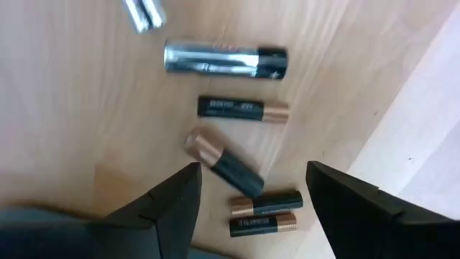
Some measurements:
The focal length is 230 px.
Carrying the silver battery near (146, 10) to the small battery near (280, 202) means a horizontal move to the right in the frame.
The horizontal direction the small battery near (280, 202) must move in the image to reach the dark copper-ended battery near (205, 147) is left.
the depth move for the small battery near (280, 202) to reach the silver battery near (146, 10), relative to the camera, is closer
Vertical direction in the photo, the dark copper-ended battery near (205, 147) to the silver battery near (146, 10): up.
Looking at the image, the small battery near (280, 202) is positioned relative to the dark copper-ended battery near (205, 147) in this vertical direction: down.
